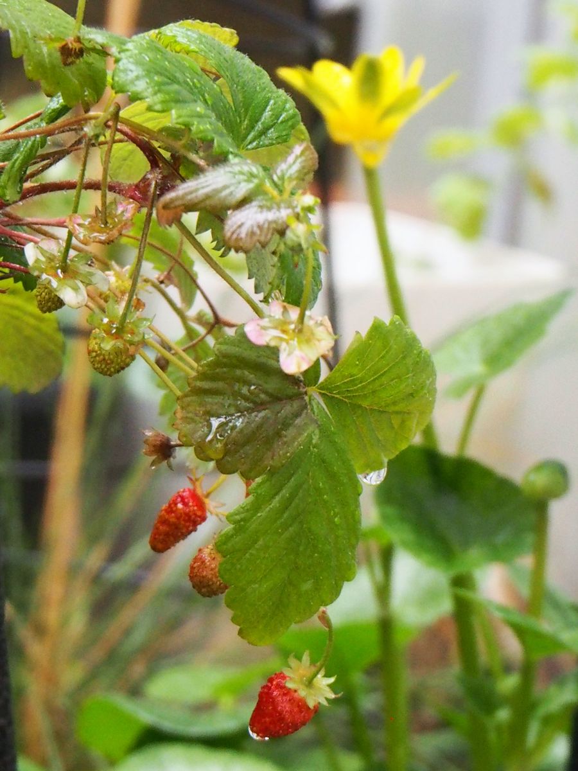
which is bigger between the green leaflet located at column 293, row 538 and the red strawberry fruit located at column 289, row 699 green leaflet
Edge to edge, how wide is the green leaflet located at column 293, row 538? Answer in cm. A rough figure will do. 2
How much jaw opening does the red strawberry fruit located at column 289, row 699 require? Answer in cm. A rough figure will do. 1
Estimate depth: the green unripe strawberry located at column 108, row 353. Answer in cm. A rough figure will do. 21
